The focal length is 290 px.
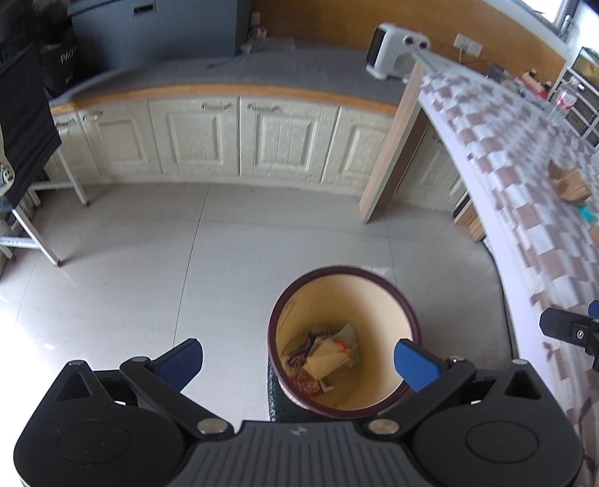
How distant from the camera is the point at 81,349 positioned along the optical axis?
29.46 inches

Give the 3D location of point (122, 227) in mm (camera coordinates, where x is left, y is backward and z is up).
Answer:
(735, -1050, 84)

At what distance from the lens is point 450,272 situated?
1.133 metres

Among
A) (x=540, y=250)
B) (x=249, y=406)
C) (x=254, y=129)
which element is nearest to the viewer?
(x=540, y=250)

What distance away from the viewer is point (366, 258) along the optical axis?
111.1 cm

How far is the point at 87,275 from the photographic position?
2.977 ft

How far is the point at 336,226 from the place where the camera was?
1.183 meters

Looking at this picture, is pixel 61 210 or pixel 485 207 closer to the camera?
pixel 485 207

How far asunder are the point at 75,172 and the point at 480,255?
6.611ft

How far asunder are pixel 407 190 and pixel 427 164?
179 millimetres

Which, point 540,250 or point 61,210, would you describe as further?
point 61,210

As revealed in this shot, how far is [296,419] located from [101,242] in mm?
1015

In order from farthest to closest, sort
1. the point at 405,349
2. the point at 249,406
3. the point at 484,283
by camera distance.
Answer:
the point at 484,283, the point at 249,406, the point at 405,349

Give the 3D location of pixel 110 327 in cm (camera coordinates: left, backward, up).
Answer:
(65.6, -81.7, -27.2)

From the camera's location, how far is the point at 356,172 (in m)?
1.175

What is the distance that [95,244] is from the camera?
989mm

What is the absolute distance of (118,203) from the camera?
112.0cm

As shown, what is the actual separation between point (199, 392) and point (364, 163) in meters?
1.026

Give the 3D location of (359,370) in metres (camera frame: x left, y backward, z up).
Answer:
(-0.134, -0.585, -0.278)

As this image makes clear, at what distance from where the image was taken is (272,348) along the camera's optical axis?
0.391m

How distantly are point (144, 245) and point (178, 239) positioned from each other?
0.143 m

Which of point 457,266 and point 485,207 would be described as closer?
point 485,207

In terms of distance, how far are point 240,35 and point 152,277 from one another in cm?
99.3
